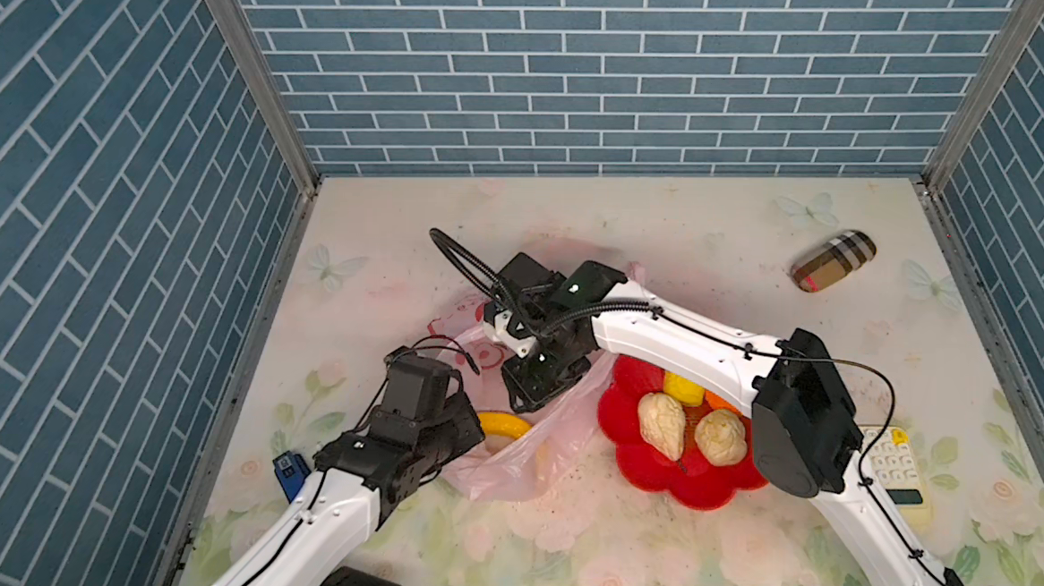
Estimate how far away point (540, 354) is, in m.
0.757
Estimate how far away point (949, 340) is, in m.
1.032
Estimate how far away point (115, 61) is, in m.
0.773
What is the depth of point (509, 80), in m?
1.112
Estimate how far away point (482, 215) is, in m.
1.188
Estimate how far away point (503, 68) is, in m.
1.086
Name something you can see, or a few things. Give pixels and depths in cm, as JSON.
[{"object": "plaid glasses case", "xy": [849, 250], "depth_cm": 109.2}]
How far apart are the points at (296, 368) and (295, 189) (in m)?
0.406
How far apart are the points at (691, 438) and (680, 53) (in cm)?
59.3
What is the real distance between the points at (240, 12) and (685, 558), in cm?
100.0
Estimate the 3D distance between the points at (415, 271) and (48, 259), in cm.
49.7
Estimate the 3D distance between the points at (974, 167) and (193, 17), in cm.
127.1
